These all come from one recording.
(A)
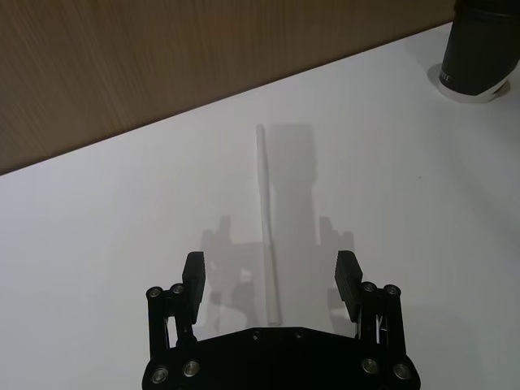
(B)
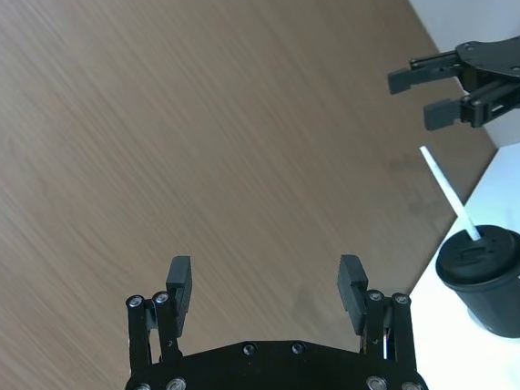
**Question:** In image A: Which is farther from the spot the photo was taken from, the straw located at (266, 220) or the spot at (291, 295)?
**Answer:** The straw located at (266, 220)

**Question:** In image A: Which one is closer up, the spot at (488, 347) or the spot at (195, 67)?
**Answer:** The spot at (488, 347)

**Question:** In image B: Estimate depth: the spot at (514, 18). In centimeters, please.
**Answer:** 59.5 cm

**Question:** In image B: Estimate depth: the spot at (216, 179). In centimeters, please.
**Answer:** 41.7 cm

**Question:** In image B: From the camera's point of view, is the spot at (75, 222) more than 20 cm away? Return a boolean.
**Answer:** True

